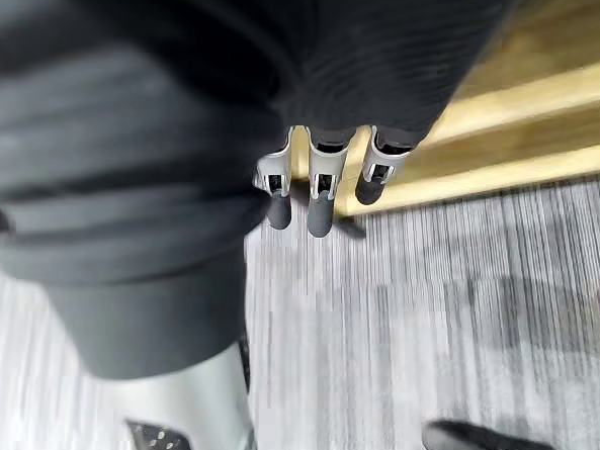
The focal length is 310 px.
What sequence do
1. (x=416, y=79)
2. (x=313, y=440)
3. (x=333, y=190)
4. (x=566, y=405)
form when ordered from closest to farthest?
(x=416, y=79), (x=333, y=190), (x=566, y=405), (x=313, y=440)

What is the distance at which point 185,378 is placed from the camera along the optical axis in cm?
4.8

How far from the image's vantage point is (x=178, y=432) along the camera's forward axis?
0.162ft

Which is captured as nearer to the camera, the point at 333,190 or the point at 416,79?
the point at 416,79

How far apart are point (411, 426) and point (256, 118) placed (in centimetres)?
61.7

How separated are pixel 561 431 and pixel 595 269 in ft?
0.799

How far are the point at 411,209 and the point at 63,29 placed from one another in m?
0.611

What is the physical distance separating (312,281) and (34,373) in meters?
1.328

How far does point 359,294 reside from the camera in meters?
0.604

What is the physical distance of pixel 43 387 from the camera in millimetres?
1141

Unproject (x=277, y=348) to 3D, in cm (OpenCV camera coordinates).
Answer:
(-5.0, 27.5, 66.0)

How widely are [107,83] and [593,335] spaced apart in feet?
2.050

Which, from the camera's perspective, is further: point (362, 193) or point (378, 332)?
point (378, 332)

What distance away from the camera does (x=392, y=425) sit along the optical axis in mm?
521

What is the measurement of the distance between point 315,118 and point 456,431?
58.8 centimetres

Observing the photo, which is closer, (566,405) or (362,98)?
(362,98)

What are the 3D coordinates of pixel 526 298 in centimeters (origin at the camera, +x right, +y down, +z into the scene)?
(36.1, 11.8, 48.0)

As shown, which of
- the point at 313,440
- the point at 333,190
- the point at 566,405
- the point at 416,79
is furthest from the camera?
the point at 313,440

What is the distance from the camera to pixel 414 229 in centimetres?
58.4

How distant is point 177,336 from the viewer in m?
0.048

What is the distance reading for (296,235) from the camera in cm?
70.5

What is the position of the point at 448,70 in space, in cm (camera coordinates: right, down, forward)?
(3.1, -3.3, 6.7)

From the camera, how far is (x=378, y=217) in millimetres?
623
